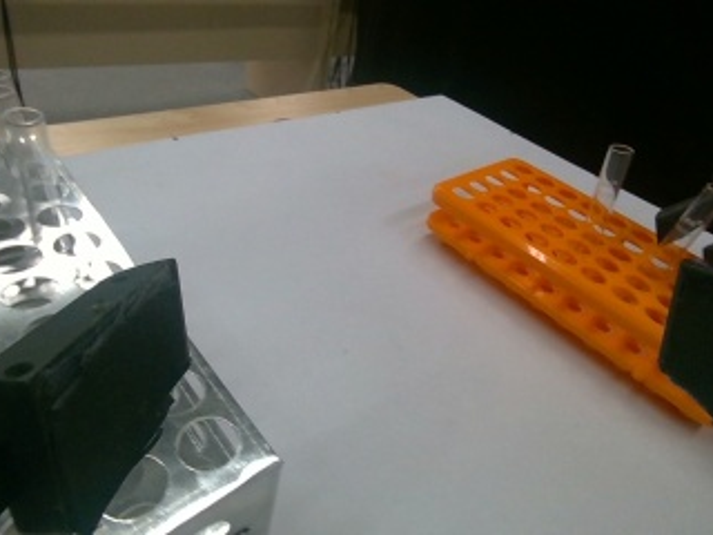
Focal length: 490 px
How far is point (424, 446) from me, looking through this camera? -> 0.250 meters
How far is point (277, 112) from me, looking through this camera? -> 0.592 meters
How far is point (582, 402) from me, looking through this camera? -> 0.291 meters
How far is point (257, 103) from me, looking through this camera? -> 0.601 meters
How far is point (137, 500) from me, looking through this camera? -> 0.137 meters
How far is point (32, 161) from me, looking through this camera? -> 0.255 meters
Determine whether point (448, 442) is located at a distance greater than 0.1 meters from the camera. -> Yes
